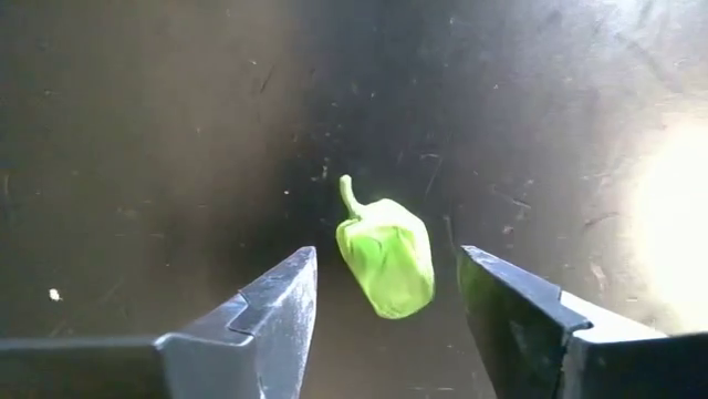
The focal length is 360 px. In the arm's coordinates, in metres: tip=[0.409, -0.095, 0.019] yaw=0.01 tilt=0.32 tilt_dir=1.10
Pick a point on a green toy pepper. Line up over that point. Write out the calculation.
Green toy pepper: pixel (382, 234)
Where the gripper would land: (393, 260)
Gap right in the picture ≈ -0.003 m
Gap up in the picture ≈ 0.008 m
Picture right, in the arm's axes = (cos(yaw), sin(yaw)) = (cos(0.01), sin(0.01)) = (1.000, 0.010)
Picture up, in the arm's axes = (-sin(yaw), cos(yaw)) = (-0.010, 1.000)
Move = gap right * picture right + gap up * picture up = -0.003 * (1.000, 0.010) + 0.008 * (-0.010, 1.000) = (-0.003, 0.008) m
Goal = tip + move = (0.409, -0.095) + (-0.003, 0.008) = (0.406, -0.087) m
Length of the move = sqrt((-0.003)^2 + 0.008^2) = 0.009 m
Already lined up (within 0.02 m)? 0.009 < 0.02, so yes
